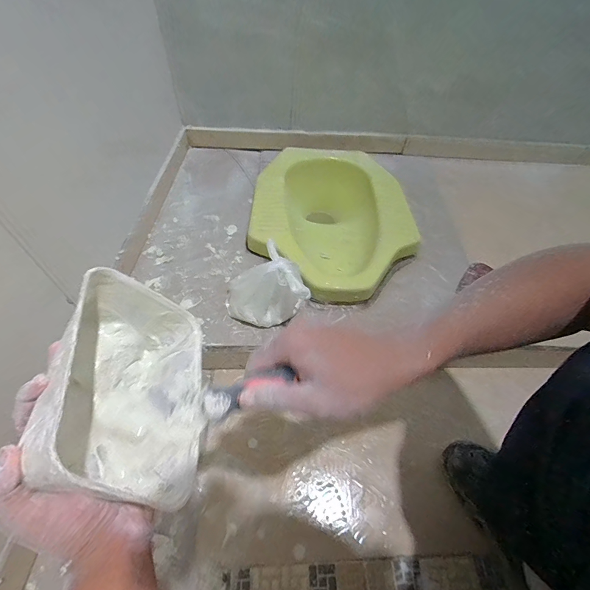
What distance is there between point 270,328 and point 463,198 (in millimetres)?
680

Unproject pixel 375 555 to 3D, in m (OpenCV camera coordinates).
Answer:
(0.124, 0.399, 0.526)

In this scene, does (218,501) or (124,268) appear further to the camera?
(124,268)

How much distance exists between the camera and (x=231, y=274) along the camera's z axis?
705 mm

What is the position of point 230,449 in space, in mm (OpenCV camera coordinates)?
(-110, 264, 586)

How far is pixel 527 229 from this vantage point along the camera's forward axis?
0.982 m

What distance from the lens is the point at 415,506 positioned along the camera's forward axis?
0.570 meters

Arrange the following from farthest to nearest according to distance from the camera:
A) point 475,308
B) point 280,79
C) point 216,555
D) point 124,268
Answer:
1. point 280,79
2. point 124,268
3. point 216,555
4. point 475,308

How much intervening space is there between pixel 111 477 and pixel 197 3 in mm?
903

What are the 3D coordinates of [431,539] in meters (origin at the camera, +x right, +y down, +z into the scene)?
(0.217, 0.388, 0.545)

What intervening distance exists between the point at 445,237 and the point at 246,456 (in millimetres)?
659

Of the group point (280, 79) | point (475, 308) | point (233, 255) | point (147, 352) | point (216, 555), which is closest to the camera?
point (475, 308)

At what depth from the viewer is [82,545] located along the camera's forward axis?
0.239m

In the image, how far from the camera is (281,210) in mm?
775

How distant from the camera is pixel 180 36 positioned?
2.581 ft

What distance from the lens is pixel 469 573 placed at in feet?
1.716

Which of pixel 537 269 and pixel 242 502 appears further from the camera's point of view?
pixel 242 502

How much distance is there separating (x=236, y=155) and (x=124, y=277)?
29.36 inches

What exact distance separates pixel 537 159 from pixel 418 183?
0.397m

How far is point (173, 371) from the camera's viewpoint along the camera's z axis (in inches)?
13.16

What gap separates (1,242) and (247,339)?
37.0 cm

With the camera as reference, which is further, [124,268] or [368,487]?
[124,268]

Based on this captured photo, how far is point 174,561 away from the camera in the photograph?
1.662 ft
